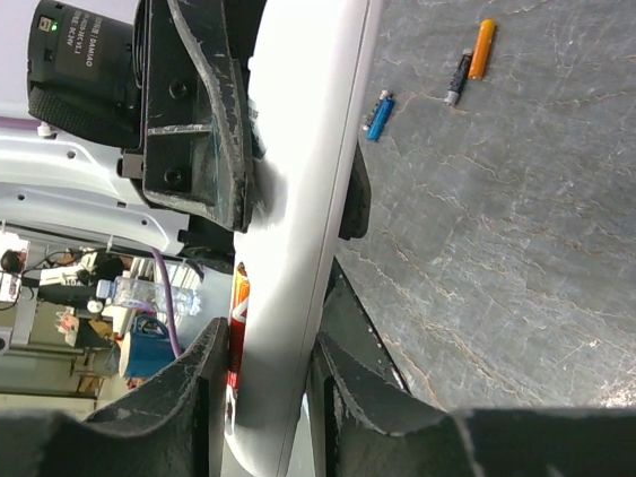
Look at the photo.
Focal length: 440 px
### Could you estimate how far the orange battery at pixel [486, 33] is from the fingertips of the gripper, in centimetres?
31.7cm.

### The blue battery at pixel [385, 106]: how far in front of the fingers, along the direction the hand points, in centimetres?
31.5cm.

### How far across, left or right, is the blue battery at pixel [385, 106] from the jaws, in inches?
4.6in right.

